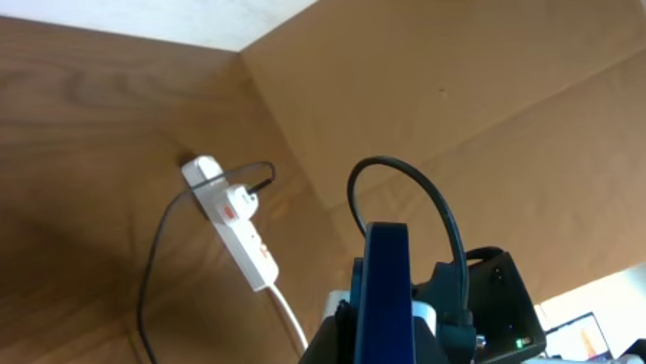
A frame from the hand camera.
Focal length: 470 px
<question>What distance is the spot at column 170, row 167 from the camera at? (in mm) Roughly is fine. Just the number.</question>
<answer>662</answer>
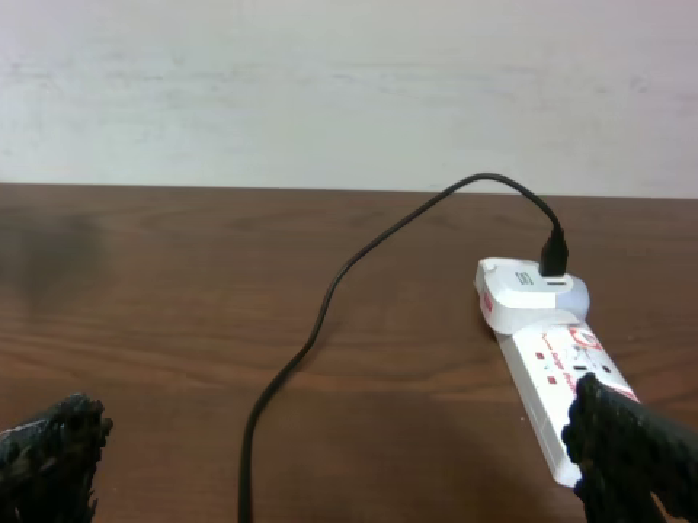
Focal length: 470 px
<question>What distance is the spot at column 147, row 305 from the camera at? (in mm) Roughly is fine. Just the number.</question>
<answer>396</answer>
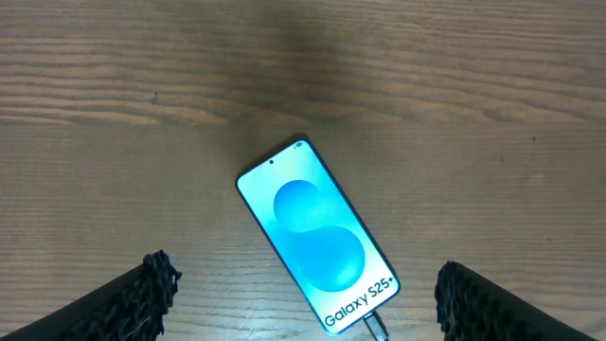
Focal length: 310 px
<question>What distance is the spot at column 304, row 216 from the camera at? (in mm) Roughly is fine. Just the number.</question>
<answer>262</answer>
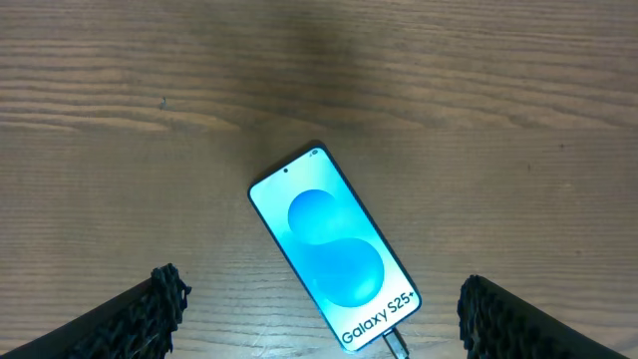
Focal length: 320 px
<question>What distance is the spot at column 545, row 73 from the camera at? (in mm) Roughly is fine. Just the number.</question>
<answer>299</answer>
